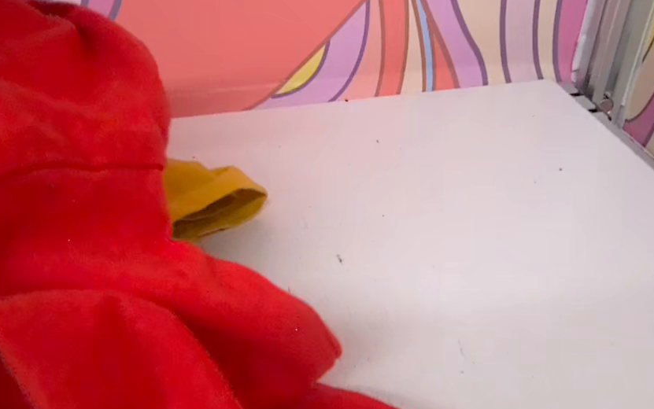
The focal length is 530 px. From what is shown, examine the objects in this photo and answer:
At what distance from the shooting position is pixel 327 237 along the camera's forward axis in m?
0.288

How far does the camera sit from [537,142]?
14.13 inches

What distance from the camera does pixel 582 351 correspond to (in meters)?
0.215

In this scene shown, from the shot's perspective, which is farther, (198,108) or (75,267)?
(198,108)

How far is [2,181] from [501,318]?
19.9cm

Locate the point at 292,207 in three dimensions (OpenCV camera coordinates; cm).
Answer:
(-2.0, 0.3, 31.3)

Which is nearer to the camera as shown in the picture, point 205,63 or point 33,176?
point 33,176

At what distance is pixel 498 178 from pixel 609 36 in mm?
194

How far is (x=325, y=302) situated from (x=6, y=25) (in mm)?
155

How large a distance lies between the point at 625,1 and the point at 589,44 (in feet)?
0.129

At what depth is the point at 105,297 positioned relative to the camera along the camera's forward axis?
4.10 inches

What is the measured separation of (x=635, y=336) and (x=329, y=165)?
199 mm

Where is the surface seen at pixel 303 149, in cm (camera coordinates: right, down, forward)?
(-1.6, -3.2, 36.7)

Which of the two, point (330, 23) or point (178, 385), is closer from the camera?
point (178, 385)

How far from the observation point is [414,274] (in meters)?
0.260

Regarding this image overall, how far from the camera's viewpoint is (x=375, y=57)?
1.479 feet

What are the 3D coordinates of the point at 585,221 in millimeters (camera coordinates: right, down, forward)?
(142, 10, 287)

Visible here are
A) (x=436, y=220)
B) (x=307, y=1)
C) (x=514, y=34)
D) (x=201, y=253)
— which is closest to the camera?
(x=201, y=253)

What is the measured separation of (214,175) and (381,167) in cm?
10.8

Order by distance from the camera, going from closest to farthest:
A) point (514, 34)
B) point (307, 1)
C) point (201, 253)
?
point (201, 253), point (307, 1), point (514, 34)

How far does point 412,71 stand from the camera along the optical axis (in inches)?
18.12

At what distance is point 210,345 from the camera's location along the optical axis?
127 millimetres

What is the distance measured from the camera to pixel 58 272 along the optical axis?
105mm
